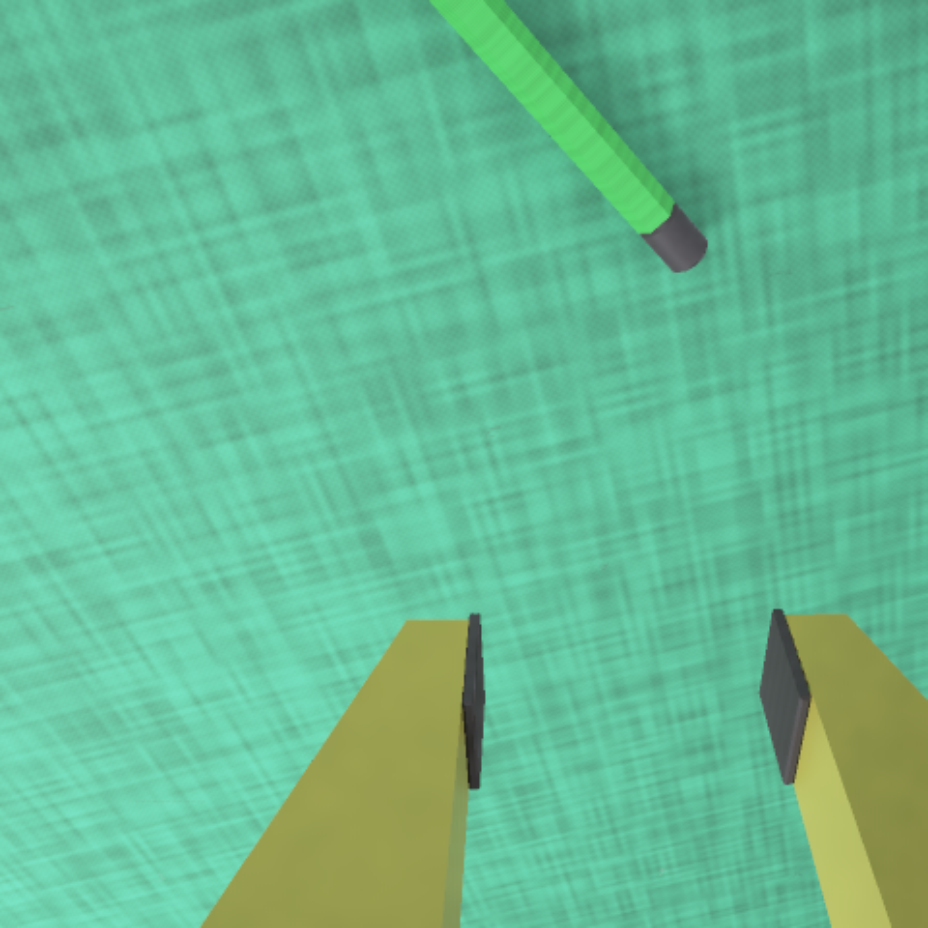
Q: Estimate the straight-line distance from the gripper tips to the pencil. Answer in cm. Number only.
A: 11.3
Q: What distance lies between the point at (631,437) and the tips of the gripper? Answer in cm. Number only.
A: 12.8
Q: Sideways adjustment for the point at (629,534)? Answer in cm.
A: right: 1.4
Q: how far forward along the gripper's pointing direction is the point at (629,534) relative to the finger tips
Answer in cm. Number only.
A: 12.1
